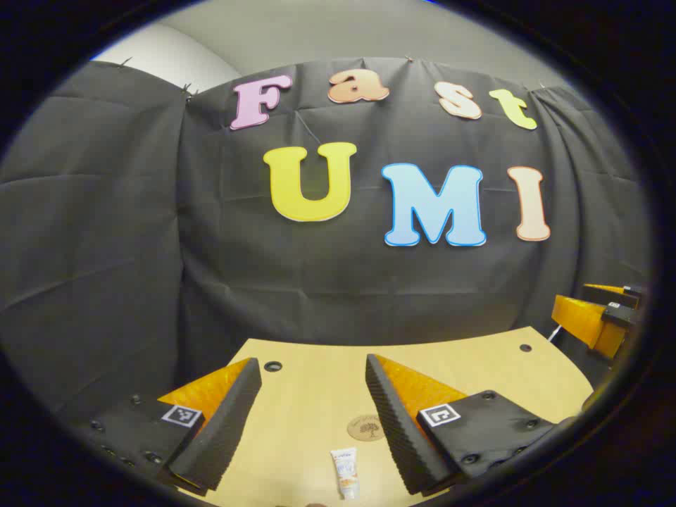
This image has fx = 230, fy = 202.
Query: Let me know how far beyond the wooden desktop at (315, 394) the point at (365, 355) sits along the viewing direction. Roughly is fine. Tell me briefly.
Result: My estimate is 184 mm.
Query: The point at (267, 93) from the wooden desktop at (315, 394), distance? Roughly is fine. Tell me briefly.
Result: Somewhere around 1291 mm.
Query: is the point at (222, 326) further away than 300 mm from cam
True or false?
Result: true
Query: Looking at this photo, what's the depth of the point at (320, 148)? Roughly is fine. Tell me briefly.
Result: Around 712 mm.
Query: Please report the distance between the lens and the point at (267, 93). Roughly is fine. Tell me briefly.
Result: Roughly 709 mm from the viewpoint.
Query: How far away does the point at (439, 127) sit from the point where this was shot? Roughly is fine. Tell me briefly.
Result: That's 698 mm.
